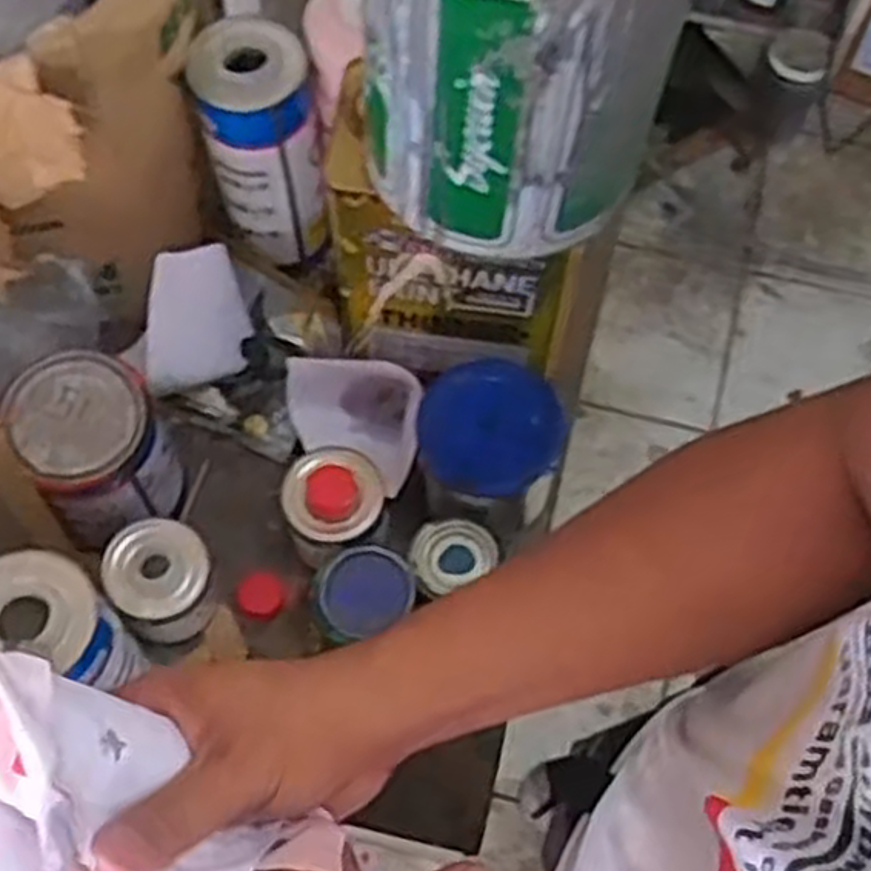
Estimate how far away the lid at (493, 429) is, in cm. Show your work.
Edge pixels: (417, 428), (568, 428)
Actual span ≈ 10.6 cm
Span in pixels = 568 − 417 = 151 px
Focal length ≈ 1110 px
Depth = focal length × actual span / span in pixels = 1110 × 10.6 / 151 = 77.9 cm
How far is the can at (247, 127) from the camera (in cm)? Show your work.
Edge pixels: (238, 16), (277, 266)
Actual span ≈ 19.1 cm
Span in pixels = √((277 − 238)² + (266 − 16)²) = 253 px
Depth = focal length × actual span / span in pixels = 1110 × 19.1 / 253 = 83.8 cm
